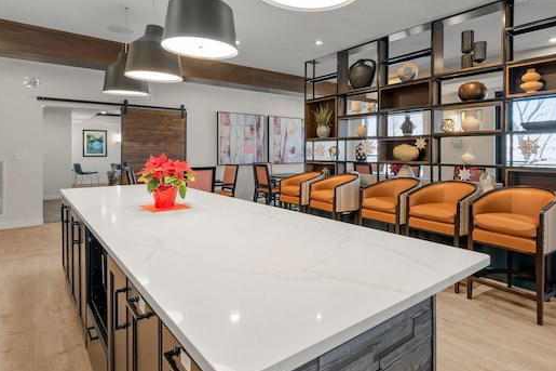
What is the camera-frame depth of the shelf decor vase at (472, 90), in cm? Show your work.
Edges: (457, 92), (487, 89)
Real size parallel to the image plane ≈ 31.9 cm
Apparent size = √((487 - 457)² + (92 - 89)²) = 30 px
Focal length ≈ 350 px
Distance from the camera = focal length · real size / apparent size = 350 · 31.9 / 30 = 372.2 cm
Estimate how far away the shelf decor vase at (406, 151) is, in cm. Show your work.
Edges: (392, 153), (419, 153)
Real size parallel to the image plane ≈ 34.3 cm
Apparent size = 419 - 392 = 27 px
Distance from the camera = focal length · real size / apparent size = 350 · 34.3 / 27 = 444.6 cm
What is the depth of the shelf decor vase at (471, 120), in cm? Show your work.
Edges: (471, 109), (471, 131)
Real size parallel to the image plane ≈ 25.0 cm
Apparent size = 131 - 109 = 22 px
Distance from the camera = focal length · real size / apparent size = 350 · 25.0 / 22 = 397.7 cm
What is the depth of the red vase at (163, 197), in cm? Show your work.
Edges: (152, 193), (177, 193)
Real size parallel to the image plane ≈ 16.6 cm
Apparent size = 177 - 152 = 25 px
Distance from the camera = focal length · real size / apparent size = 350 · 16.6 / 25 = 232.4 cm
